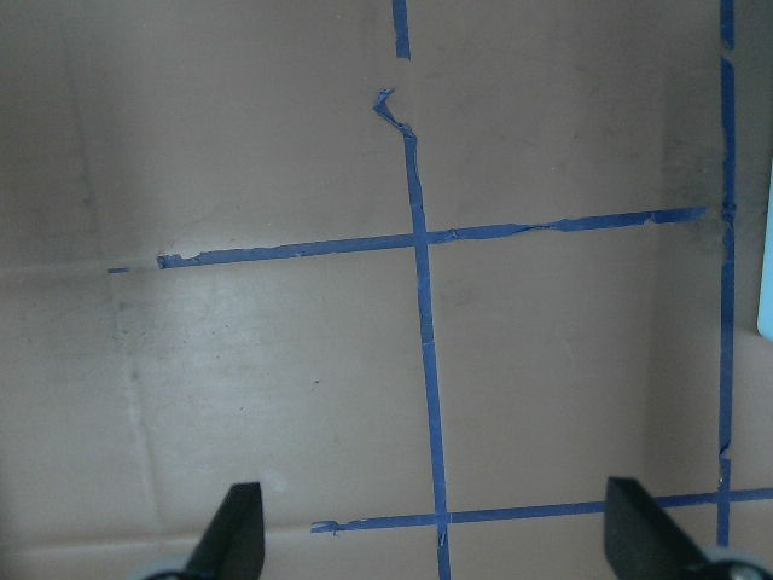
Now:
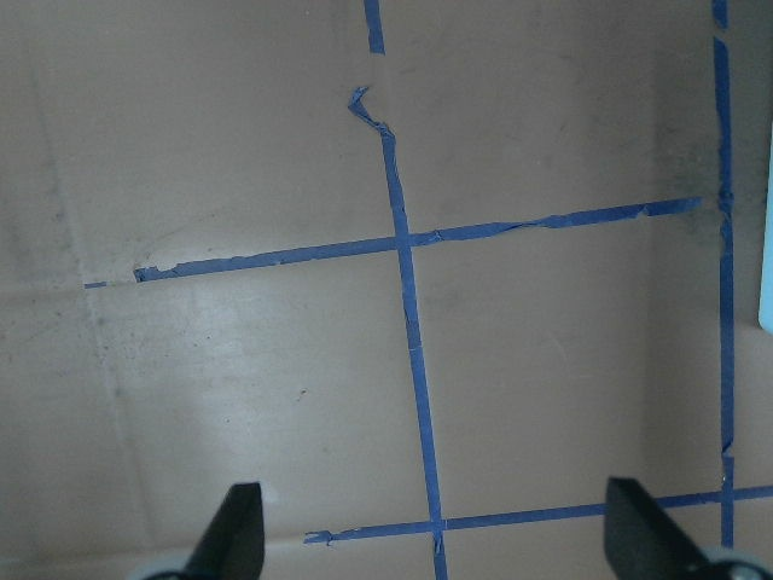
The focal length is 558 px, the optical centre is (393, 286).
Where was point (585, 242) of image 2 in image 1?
[594, 245]
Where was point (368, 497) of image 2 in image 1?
[376, 488]
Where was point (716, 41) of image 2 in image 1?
[723, 60]
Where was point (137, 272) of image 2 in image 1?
[160, 259]
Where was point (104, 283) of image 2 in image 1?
[127, 268]
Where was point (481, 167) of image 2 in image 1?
[498, 170]
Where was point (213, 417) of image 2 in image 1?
[227, 404]
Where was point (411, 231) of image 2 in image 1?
[428, 229]
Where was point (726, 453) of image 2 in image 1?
[723, 455]
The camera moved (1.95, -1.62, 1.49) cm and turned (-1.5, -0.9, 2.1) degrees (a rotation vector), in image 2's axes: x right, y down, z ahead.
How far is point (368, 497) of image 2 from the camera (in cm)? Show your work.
In image 1: (376, 488)
Lens distortion: small
Without the rotation = (376, 488) rotated by (1.5, 0.9, -2.1) degrees = (392, 472)
Parallax in y = 472 − 497 = -25 px
Pixels from centre = 472 − 286 = 186 px
Depth = (focal length × move down − pixels from centre × move ahead) ÷ parallax = (558 × (-1.62) − 186 × 1.49) ÷ (-25) = (-903.96 − 277.14) ÷ (-25) = -1181.1 ÷ (-25) = 47.2 cm
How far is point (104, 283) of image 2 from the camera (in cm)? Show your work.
In image 1: (127, 268)
Lens distortion: small
Without the rotation = (127, 268) rotated by (1.5, 0.9, -2.1) degrees = (137, 263)
Parallax in x = 137 − 104 = 33 px
Pixels from centre = 137 − 393 = -256 px
Depth = (focal length × move right − pixels from centre × move ahead) ÷ parallax = (558 × 1.95 − (-256) × 1.49) ÷ 33 = (1088.1 − (-381.44)) ÷ 33 = 1469.54 ÷ 33 = 44.5 cm
